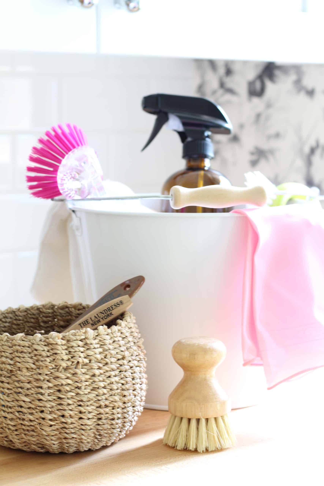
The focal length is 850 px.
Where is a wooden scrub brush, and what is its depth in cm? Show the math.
Location: (199, 398)
Opposite edges: (198, 337), (200, 452)
Span in pixels = sqrt((200 - 198)^2 + (452 - 337)^2) = 115 px
True span ≈ 11.9 cm
Distance from the camera = focal length * true span / span in pixels = 850 * 11.9 / 115 = 88.0 cm
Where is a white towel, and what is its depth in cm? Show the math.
Location: (67, 248)
Opposite edges: (33, 297), (116, 182)
Span in pixels = sqrt((116 - 33)^2 + (297 - 182)^2) = 142 px
True span ≈ 18.5 cm
Distance from the camera = focal length * true span / span in pixels = 850 * 18.5 / 142 = 110.7 cm
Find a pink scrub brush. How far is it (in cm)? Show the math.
Location: (64, 166)
Opposite edges: (39, 138), (94, 196)
Span in pixels = sqrt((94 - 39)^2 + (196 - 138)^2) = 80 px
True span ≈ 9.9 cm
Distance from the camera = focal length * true span / span in pixels = 850 * 9.9 / 80 = 105.2 cm
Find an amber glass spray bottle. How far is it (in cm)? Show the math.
Location: (192, 140)
Opposite edges: (180, 96), (205, 212)
Span in pixels = sqrt((205 - 180)^2 + (212 - 96)^2) = 119 px
True span ≈ 15.3 cm
Distance from the camera = focal length * true span / span in pixels = 850 * 15.3 / 119 = 109.3 cm
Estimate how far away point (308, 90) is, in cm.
134.8
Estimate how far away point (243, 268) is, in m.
0.959
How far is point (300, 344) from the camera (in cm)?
93.4
